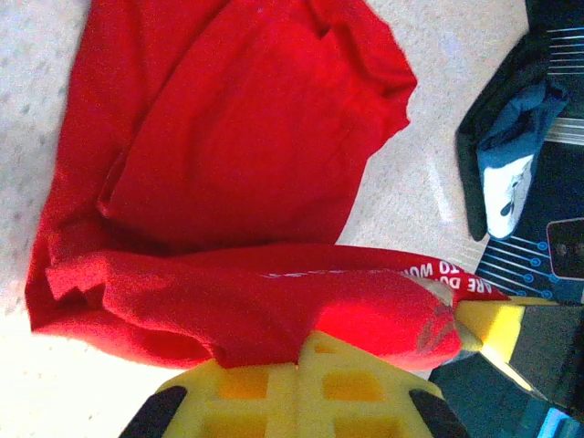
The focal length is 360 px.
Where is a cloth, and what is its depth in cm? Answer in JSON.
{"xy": [507, 152], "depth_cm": 48.9}
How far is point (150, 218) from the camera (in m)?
0.217
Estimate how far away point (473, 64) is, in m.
0.472
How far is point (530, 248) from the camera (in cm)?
74.0
